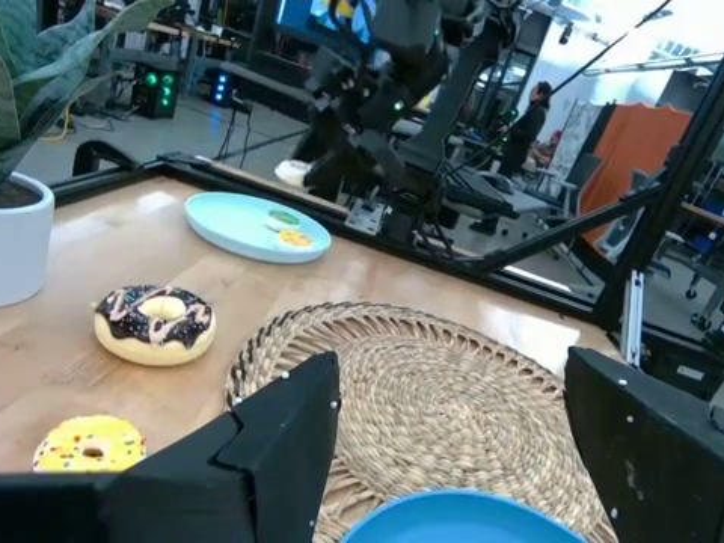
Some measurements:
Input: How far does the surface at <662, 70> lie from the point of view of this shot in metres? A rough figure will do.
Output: roughly 4.15 m
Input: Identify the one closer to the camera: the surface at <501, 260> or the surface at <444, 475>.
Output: the surface at <444, 475>
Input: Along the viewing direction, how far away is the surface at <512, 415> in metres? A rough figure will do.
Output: roughly 0.43 m
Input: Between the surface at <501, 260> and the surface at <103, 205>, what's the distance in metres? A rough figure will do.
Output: roughly 0.55 m
